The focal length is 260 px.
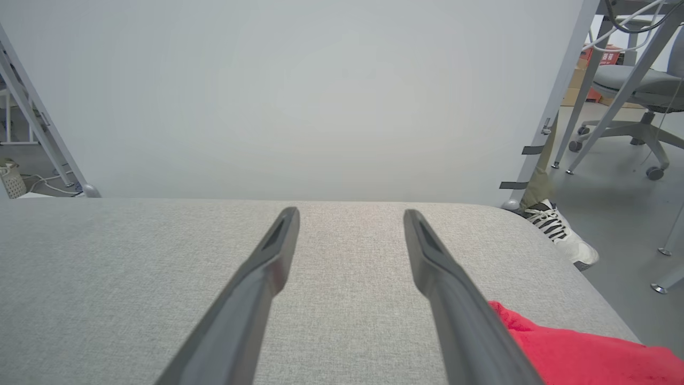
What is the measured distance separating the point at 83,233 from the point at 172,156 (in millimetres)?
342

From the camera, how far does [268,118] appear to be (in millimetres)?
587

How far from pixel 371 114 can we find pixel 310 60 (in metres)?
0.164

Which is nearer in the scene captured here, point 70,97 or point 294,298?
point 294,298

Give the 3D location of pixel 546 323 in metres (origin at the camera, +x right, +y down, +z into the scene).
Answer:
(0.207, 0.132, 0.255)

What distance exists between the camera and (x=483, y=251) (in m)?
0.340

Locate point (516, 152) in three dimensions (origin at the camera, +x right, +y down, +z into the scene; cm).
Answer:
(39.7, -8.8, 58.5)

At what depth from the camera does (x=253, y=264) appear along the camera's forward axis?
7.8 cm

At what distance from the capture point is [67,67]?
561 millimetres

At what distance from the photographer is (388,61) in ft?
1.656

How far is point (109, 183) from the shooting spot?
0.735 metres

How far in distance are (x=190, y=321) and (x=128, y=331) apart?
57mm

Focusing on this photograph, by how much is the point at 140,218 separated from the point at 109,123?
1.331 ft

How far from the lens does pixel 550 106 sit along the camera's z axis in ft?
1.712

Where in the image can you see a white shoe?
(556, 235)

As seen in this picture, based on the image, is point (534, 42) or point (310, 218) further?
point (534, 42)

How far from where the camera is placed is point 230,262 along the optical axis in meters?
0.312

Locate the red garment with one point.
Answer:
[576,353]

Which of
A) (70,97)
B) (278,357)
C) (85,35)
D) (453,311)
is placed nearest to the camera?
(453,311)

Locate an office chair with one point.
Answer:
(636, 91)
